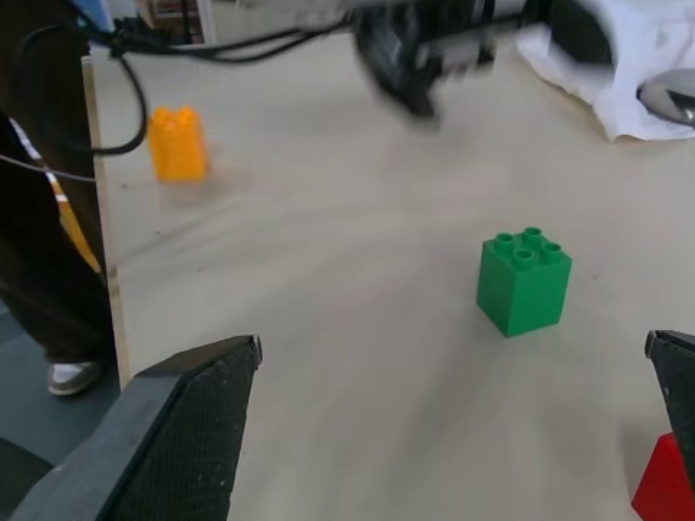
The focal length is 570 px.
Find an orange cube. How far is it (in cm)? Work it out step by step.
Position in the image: (180, 144)
Edge pixels: (178, 108), (178, 181)
Apparent span = 181 - 108 = 73 px
True span ≈ 5.0 cm
Distance from the camera = focal length × true span / apparent span = 570 × 5.0 / 73 = 39.0 cm
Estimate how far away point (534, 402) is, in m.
0.238
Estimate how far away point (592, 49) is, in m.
0.259
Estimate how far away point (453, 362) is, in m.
0.257
